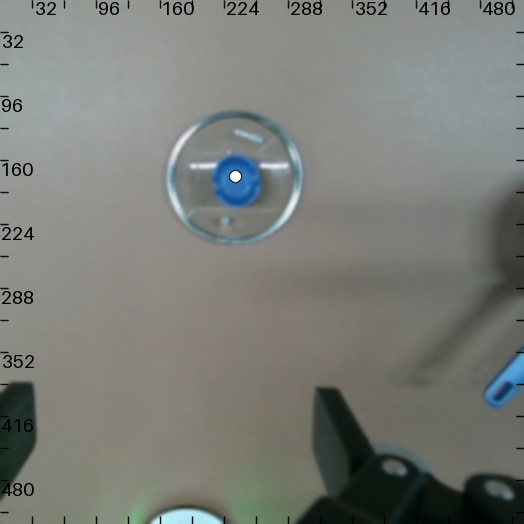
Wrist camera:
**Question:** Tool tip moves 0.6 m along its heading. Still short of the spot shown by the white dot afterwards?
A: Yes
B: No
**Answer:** B

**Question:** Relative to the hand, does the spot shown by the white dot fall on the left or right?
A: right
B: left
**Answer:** A

